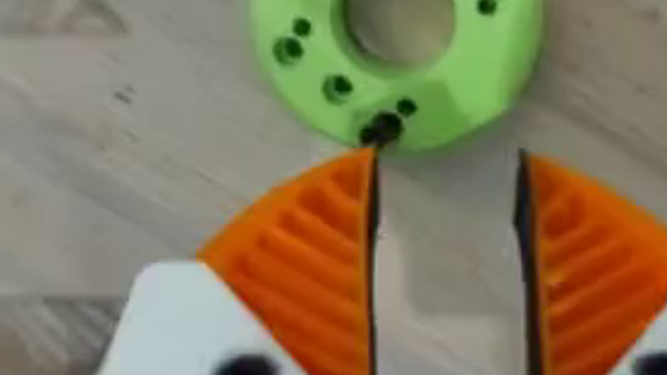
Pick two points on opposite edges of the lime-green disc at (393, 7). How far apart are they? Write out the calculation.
Actual size ≈ 8.6 cm
Edges: (252, 7), (541, 7)
Apparent size = 541 − 252 = 289 px
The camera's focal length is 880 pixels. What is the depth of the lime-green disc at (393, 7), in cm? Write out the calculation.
Distance from the camera = focal length × actual size ÷ apparent size = 880 × 8.6 ÷ 289 = 26.2 cm
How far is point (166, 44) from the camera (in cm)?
28.5
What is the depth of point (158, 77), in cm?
28.9
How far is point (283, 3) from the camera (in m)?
0.259
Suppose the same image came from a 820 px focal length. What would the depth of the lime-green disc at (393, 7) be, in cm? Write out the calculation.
Distance from the camera = focal length × actual size ÷ apparent size = 820 × 8.6 ÷ 289 = 24.4 cm
